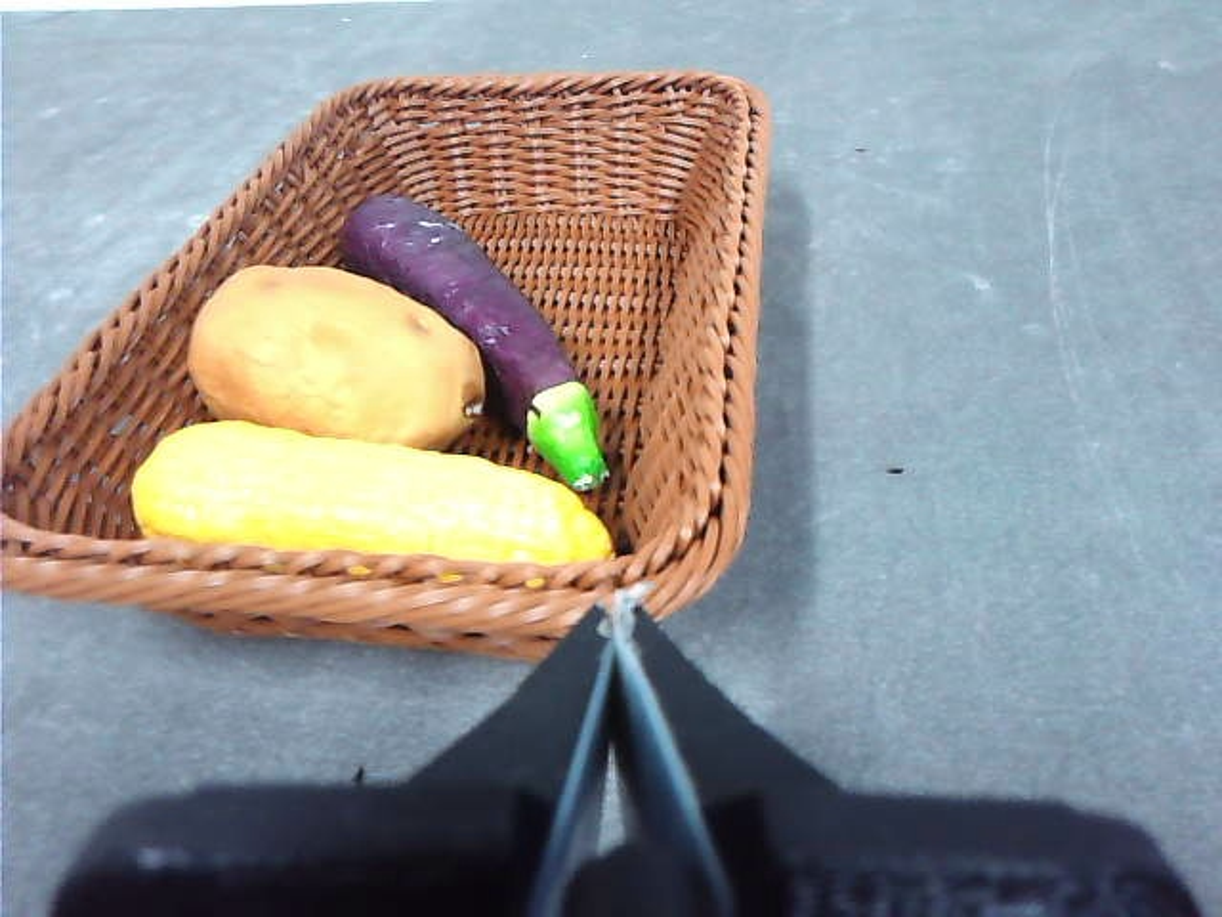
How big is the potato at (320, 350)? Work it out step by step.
True size ≈ 8.5 cm
Edges: (191, 334), (482, 371)
Size in pixels = √((482 − 191)² + (371 − 334)²) = 293 px
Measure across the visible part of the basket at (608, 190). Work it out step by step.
True size ≈ 19.2 cm
Edges: (85, 341), (755, 372)
Size in pixels = √((755 − 85)² + (372 − 341)²) = 671 px
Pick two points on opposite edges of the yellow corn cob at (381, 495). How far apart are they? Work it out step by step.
True size ≈ 12.0 cm
Edges: (135, 473), (591, 515)
Size in pixels = √((591 − 135)² + (515 − 473)²) = 458 px
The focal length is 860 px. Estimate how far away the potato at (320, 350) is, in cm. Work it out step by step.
Distance = focal length × true size / size in pixels = 860 × 8.5 / 293 = 24.9 cm
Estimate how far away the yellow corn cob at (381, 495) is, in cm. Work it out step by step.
Distance = focal length × true size / size in pixels = 860 × 12.0 / 458 = 22.5 cm
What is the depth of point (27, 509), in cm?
21.2
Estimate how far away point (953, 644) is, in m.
0.237
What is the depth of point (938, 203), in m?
0.406
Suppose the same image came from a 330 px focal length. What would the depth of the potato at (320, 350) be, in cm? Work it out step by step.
Distance = focal length × true size / size in pixels = 330 × 8.5 / 293 = 9.6 cm
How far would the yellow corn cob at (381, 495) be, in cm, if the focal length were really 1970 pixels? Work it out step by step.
Distance = focal length × true size / size in pixels = 1970 × 12.0 / 458 = 51.6 cm
